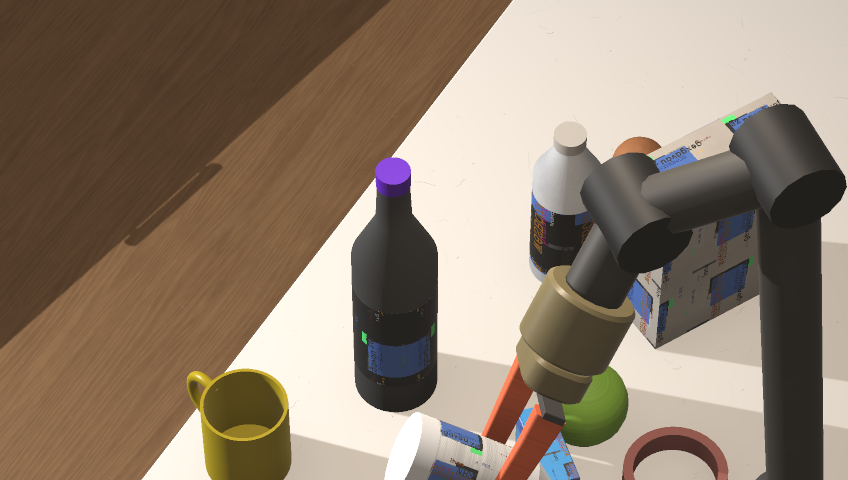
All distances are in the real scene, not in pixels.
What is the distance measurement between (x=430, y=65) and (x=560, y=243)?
140.4cm

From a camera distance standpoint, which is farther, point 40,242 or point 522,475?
point 40,242

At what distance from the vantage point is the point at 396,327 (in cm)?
282.5

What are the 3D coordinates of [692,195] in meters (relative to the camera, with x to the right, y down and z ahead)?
(0.193, -0.032, 2.302)

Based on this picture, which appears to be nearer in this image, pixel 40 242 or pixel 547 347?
pixel 547 347

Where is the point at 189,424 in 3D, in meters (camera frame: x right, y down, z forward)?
(-0.213, 0.168, 2.920)

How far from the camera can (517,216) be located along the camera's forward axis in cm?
306.9

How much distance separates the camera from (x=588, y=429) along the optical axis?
9.370ft

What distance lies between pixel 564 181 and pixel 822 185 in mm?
662

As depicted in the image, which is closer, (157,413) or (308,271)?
(308,271)

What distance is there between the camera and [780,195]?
7.377ft

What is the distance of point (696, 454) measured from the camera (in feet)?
9.499

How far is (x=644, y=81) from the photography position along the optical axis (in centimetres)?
317.4

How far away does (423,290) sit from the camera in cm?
279.9

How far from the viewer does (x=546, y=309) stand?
2.363 m

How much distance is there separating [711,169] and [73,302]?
1.916 meters

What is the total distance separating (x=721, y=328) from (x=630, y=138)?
0.213 m
